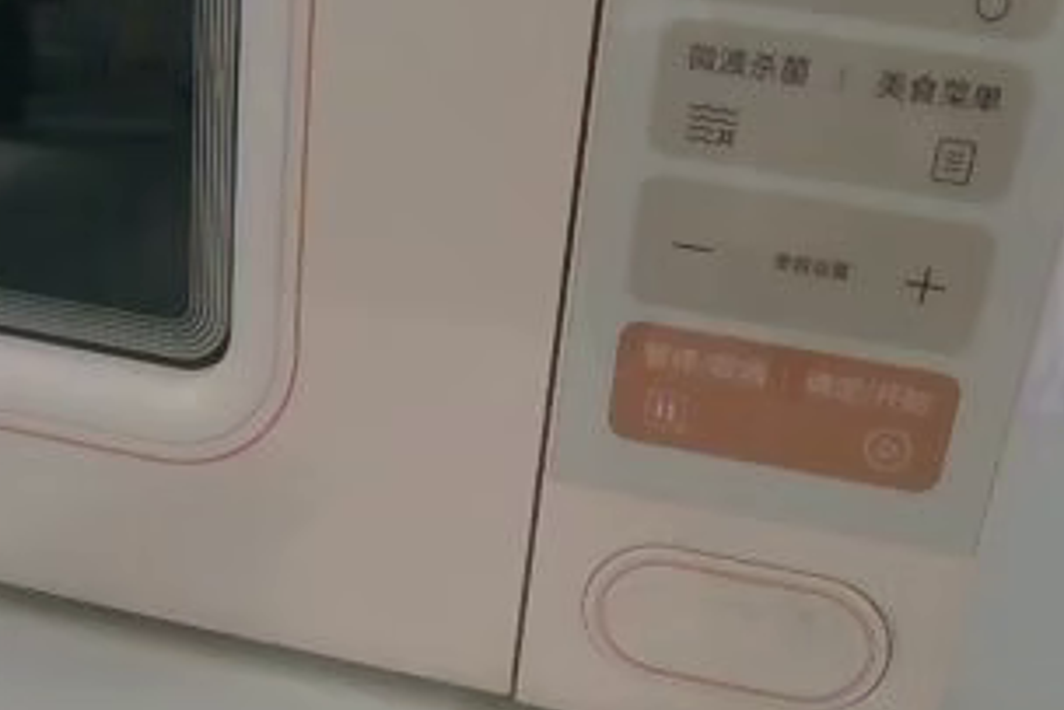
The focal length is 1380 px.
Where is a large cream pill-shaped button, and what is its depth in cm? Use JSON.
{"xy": [701, 620], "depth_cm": 26.3}
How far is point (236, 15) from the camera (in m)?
0.243
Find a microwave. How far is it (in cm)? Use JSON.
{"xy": [337, 85], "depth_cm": 24.0}
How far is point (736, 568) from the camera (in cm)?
25.8
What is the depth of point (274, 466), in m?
0.272
